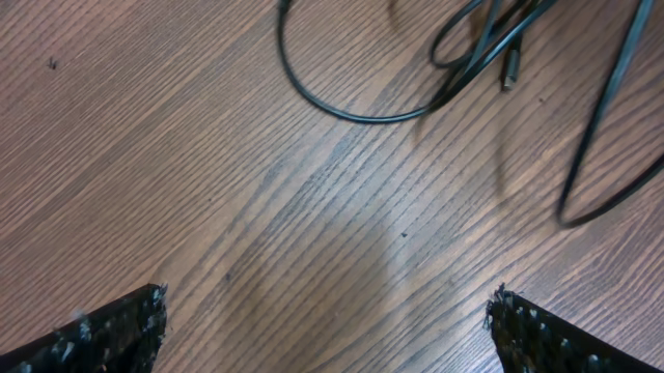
How far from the camera would you say pixel (580, 108) is, in meters? 0.236
How much distance separates the camera from pixel (264, 127), in meters? 0.246
Pixel (426, 56) is how far from the camera, in meters? 0.247
Depth of pixel (573, 198) from the viewer, in meters? 0.228
Camera-wise, pixel (61, 72) or pixel (277, 354), which is closer? pixel (277, 354)
